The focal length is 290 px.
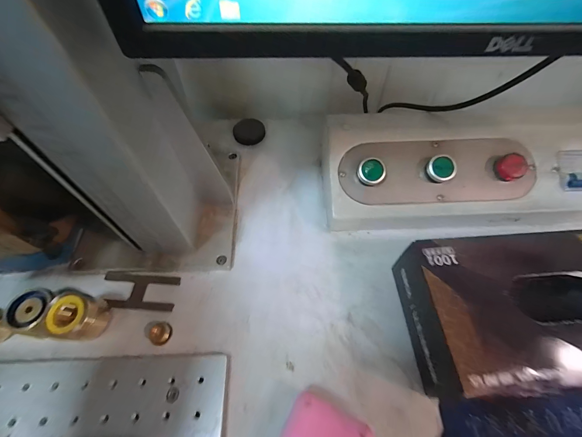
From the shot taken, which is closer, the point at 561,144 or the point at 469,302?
the point at 469,302

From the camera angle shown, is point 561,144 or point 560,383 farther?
point 561,144

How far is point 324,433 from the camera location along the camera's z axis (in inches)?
8.54

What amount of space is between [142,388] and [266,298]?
129 millimetres

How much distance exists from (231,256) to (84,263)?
15.8 centimetres

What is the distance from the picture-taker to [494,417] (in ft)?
0.788

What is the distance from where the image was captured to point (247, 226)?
0.336 metres

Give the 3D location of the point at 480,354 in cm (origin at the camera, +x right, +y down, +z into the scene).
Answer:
(13.6, 9.7, 20.6)

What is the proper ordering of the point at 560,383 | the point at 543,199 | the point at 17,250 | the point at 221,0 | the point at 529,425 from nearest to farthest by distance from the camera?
1. the point at 221,0
2. the point at 560,383
3. the point at 529,425
4. the point at 17,250
5. the point at 543,199

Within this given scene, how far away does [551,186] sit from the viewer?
1.035 ft

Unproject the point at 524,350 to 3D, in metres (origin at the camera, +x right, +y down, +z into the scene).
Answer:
(0.167, 0.095, 0.206)

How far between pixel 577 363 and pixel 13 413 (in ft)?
1.428

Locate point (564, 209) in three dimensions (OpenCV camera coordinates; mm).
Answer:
(296, -9, 312)

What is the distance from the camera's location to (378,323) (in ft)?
0.923

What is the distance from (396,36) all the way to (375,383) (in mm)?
272

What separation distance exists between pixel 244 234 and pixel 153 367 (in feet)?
0.500

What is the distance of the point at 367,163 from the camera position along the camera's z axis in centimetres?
30.7

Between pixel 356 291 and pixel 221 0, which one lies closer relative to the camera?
pixel 221 0

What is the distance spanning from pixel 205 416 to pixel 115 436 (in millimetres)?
71

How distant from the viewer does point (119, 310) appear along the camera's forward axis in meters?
0.290

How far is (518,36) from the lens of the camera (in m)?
0.164

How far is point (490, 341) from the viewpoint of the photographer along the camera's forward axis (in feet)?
0.688

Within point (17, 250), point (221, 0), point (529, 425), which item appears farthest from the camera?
point (17, 250)
